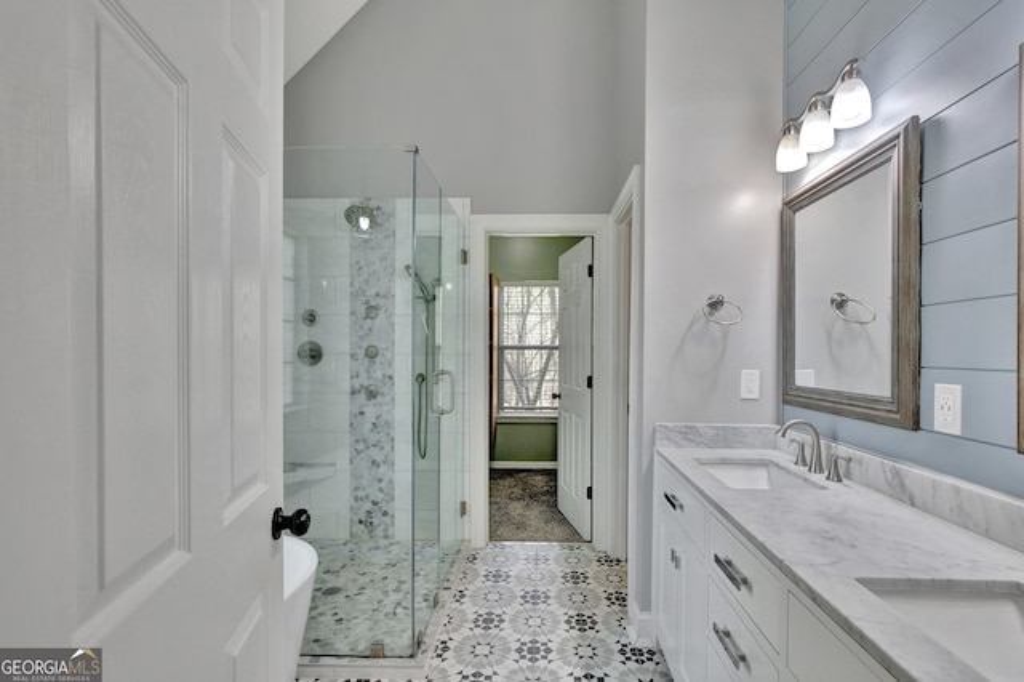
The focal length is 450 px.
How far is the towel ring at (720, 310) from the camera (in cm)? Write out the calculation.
Edge pixels: (702, 310), (742, 310)
True span: about 17.5 cm
Span in pixels = 742 - 702 = 40 px
Depth = focal length * true span / span in pixels = 450 * 17.5 / 40 = 196.9 cm
